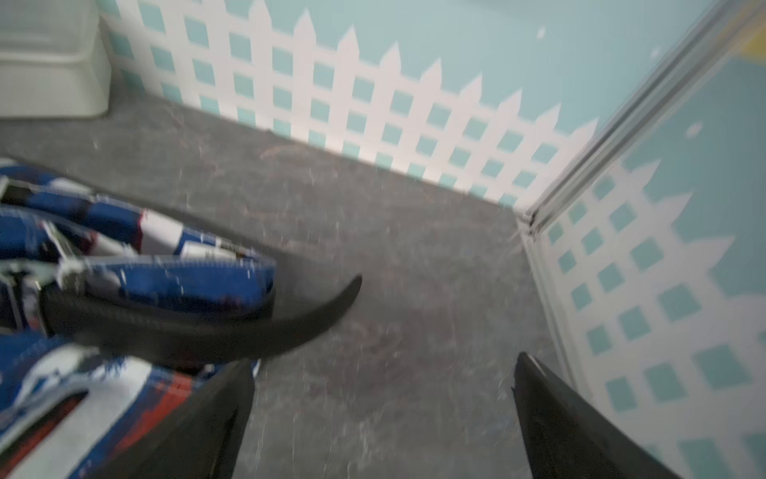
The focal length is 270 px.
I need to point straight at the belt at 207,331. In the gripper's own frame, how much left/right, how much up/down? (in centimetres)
11.6 cm left, then 4.6 cm down.

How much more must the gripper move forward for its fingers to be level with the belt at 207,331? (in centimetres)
Approx. 7.1 cm.

